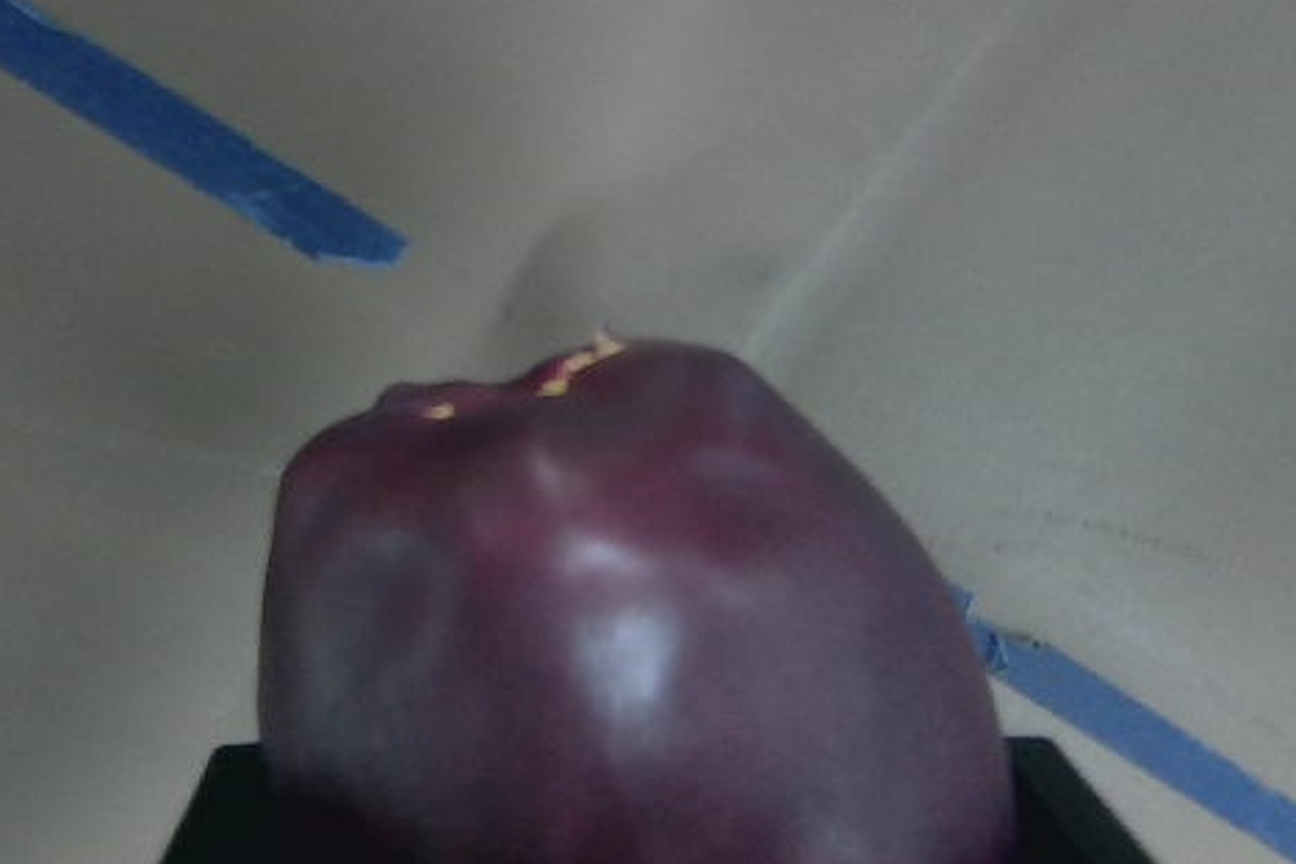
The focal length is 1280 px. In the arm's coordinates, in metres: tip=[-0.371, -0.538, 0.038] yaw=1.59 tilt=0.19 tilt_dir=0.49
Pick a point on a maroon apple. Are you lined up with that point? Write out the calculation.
Maroon apple: at (627, 688)
Spot straight below the gripper: (627, 778)
Gap right in the image ~ -0.003 m
Gap up in the image ~ 0.021 m
Image right, in the arm's axes = (cos(yaw), sin(yaw)) = (cos(1.59), sin(1.59)) = (-0.019, 1.000)
Image up, in the arm's axes = (-sin(yaw), cos(yaw)) = (-1.000, -0.019)
Move = gap right * image right + gap up * image up = -0.003 * (-0.019, 1.000) + 0.021 * (-1.000, -0.019) = (-0.021, -0.003) m
Target = tip + move = (-0.371, -0.538) + (-0.021, -0.003) = (-0.392, -0.541) m
Distance to move = sqrt((-0.021)**2 + (-0.003)**2) = 0.021 m
Lined up (within 0.02 m)? 0.021 >= 0.02, so no
